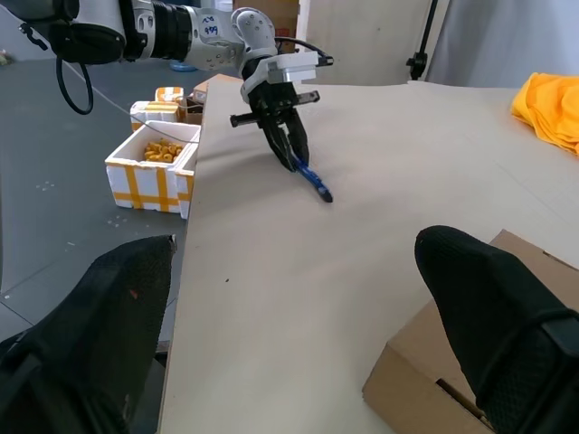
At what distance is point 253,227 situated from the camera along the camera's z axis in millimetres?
342

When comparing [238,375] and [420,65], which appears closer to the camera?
[238,375]

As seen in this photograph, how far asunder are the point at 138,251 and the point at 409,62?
115.9 centimetres

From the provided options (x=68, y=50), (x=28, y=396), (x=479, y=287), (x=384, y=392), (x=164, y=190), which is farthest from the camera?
(x=164, y=190)

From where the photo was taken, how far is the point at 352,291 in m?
0.285

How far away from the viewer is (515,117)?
2.063 feet

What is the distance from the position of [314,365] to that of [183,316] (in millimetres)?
97

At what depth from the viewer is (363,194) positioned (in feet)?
1.302

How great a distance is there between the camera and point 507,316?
0.209 ft

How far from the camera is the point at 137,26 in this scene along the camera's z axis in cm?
33.9

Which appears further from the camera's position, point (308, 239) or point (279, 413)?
point (308, 239)

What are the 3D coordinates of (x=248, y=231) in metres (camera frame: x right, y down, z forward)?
(-0.032, 0.015, 0.336)

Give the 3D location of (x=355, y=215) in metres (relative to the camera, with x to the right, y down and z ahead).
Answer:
(0.074, 0.000, 0.367)

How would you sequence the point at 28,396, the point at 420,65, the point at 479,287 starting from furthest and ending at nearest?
the point at 420,65 → the point at 479,287 → the point at 28,396

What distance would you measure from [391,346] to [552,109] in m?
0.638

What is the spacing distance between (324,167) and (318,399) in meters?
0.283

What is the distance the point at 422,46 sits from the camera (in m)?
1.055

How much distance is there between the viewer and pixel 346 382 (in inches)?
8.84

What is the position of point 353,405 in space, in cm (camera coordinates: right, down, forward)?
(4.3, 11.5, 21.3)

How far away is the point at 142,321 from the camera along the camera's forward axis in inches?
2.99

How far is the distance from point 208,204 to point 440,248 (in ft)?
0.990

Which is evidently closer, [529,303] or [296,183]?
[529,303]

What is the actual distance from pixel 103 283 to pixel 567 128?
2.356ft
